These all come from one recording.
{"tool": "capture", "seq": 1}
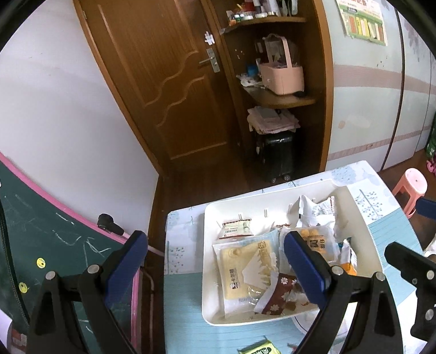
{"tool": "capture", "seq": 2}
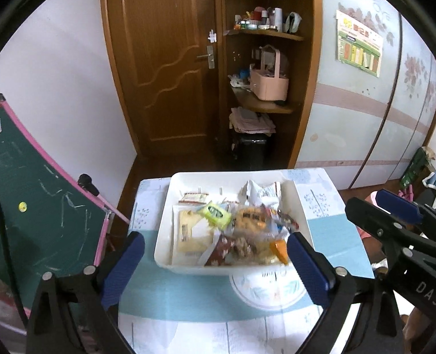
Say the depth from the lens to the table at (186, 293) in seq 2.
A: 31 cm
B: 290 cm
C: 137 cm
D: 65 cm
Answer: A
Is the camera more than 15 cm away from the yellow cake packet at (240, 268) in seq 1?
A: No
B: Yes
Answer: B
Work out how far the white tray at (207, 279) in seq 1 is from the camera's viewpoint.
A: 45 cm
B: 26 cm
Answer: B
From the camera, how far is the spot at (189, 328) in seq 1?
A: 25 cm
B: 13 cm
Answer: A
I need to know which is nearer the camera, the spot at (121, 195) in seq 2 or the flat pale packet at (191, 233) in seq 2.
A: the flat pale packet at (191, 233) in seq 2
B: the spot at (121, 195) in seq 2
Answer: A
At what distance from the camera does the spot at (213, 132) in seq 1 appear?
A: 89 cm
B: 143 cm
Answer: B
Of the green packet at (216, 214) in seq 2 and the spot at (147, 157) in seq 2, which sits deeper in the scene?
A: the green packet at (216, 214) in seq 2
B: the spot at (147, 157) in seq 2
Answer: B
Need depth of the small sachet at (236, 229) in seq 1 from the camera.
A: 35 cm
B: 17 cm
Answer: A
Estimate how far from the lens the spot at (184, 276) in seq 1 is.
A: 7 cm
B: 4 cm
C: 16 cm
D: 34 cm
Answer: D
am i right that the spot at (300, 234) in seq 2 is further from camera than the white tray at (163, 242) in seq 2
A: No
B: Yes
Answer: A
